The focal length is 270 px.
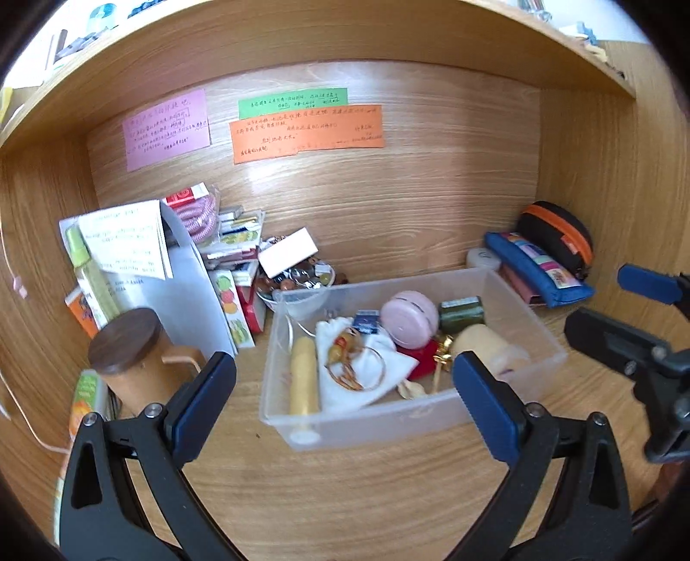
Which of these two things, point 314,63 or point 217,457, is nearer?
point 217,457

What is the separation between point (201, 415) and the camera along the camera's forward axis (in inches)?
2.77

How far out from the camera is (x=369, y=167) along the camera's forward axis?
351mm

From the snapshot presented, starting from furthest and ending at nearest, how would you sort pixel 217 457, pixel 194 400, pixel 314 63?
pixel 314 63 → pixel 217 457 → pixel 194 400

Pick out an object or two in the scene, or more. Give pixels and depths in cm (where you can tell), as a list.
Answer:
- pink case (409, 318): 25.5 cm
- matching worktop (353, 496): 16.1 cm
- back panel (387, 203): 38.3 cm
- clear plastic bin (509, 302)

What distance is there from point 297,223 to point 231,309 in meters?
0.158

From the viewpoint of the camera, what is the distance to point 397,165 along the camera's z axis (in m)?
0.355

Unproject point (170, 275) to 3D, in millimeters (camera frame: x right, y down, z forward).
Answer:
(-153, -4, 195)

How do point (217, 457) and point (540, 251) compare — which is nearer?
point (217, 457)

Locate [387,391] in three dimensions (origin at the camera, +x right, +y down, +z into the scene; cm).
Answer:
(4.4, 11.3, 25.0)

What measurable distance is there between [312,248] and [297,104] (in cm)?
19.4

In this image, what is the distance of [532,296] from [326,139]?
37.4cm

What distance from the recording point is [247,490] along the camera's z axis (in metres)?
0.164

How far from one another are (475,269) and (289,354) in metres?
0.236

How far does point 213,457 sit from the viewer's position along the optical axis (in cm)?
18.8

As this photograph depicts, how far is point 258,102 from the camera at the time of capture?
0.908 feet

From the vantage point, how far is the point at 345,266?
42.1cm

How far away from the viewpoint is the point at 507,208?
412mm
